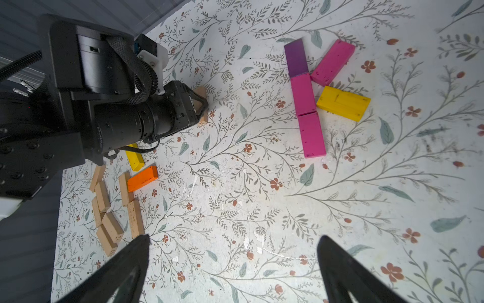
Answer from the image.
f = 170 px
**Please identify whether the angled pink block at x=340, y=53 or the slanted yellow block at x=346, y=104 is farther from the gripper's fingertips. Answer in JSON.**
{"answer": "angled pink block"}

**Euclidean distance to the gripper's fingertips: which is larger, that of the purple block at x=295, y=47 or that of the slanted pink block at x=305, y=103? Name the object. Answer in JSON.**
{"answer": "purple block"}

